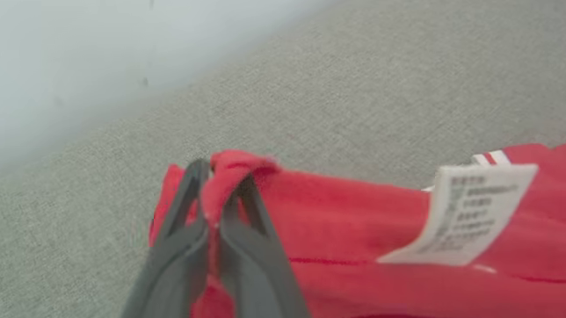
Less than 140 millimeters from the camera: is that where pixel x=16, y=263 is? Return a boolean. False
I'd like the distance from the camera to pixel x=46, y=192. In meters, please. Its depth is about 0.232 meters.
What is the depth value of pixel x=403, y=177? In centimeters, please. It's about 25.4 centimeters away.
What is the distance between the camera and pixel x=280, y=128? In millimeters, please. Roughly 280 millimeters.
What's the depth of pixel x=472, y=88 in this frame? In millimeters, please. 319 millimeters.
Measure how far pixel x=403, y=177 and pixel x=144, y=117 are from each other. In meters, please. Looks like 0.170 meters.
